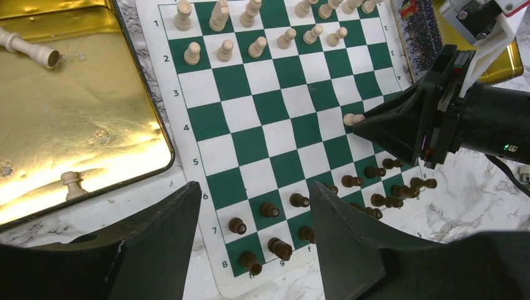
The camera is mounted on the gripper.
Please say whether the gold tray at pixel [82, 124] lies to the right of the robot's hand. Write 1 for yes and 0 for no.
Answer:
0
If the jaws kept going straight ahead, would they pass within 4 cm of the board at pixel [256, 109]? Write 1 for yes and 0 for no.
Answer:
0
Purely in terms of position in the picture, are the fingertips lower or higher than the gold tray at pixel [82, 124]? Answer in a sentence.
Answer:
In the picture, the fingertips appear lower than the gold tray at pixel [82, 124].
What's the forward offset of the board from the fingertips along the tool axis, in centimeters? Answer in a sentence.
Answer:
The board lies ahead of the gripper tips, along the gripper axis, by 15.5 cm.
